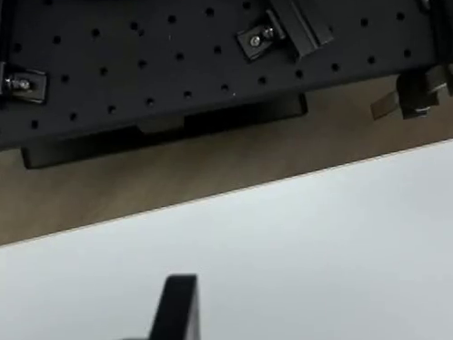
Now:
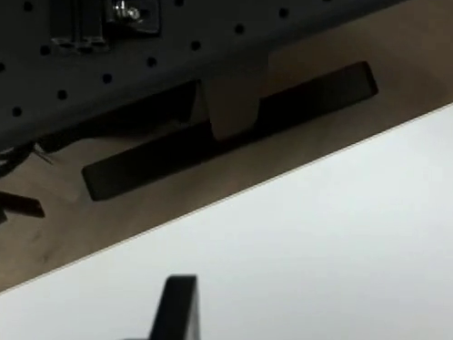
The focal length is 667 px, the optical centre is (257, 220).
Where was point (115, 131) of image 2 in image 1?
hidden
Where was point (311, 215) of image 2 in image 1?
[179, 247]
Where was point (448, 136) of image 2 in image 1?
[306, 199]
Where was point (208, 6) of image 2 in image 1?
[89, 87]
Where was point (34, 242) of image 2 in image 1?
out of view
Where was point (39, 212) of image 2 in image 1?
out of view
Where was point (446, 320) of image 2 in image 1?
out of view
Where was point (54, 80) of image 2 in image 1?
out of view
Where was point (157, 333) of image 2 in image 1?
on the gripper
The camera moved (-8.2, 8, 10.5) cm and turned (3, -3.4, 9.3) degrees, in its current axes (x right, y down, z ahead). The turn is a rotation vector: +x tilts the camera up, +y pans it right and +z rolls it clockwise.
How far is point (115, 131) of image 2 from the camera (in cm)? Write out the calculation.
Match in image 1: hidden, so can't triangulate
Depth by eye ≈ 137.1 cm
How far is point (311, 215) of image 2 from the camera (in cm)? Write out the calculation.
Match in image 1: (179, 247)
Lens distortion: small
Corrected for the turn = (179, 247) rotated by (-3, 3.4, -9.3) degrees = (227, 291)
Shift in x = 227 − 311 = -84 px
Pixels from centre = 227 − 257 = -30 px
Depth = (focal length × move right − pixels from centre × move ahead) / shift = (667 × (-8.2) − (-30) × 10.5) / (-84) = (-5469.4 − (-315)) / (-84) = -5154.4 / (-84) = 61.4 cm
